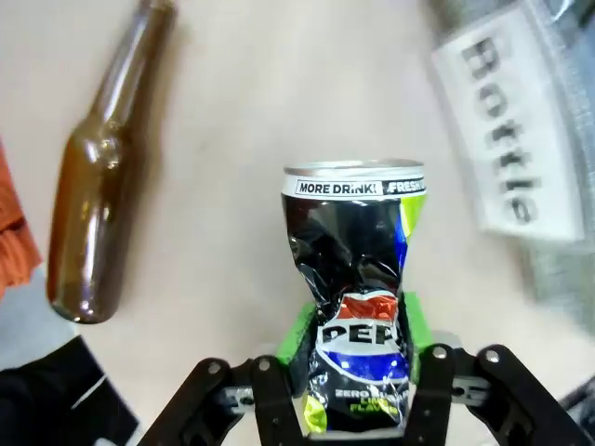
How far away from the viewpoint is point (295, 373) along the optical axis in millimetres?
110

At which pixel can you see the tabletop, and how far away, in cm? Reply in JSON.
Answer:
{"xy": [243, 111], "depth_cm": 18.1}

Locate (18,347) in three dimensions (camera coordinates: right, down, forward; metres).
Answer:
(-1.367, 0.583, 1.163)

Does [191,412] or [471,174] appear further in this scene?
[471,174]

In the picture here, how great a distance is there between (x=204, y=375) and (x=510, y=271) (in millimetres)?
201

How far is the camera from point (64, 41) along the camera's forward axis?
0.569ft

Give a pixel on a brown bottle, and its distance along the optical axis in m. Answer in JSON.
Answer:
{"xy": [88, 214], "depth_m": 0.161}

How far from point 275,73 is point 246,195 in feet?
0.235

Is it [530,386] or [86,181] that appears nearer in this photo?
[530,386]

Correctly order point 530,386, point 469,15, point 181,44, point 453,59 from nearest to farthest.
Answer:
point 530,386 < point 469,15 < point 453,59 < point 181,44

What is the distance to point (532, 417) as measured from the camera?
65 mm

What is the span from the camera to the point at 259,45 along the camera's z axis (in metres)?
0.172

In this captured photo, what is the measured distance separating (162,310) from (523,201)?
224 millimetres

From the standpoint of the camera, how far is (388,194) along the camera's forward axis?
0.380ft

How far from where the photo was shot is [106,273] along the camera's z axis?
17.9 cm

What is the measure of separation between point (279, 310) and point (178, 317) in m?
0.068

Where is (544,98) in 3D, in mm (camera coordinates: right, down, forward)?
(101, -53, 104)

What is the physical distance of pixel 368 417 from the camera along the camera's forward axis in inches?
4.24

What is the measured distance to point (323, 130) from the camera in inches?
7.16

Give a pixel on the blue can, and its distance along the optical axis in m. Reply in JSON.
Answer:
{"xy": [358, 269], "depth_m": 0.123}
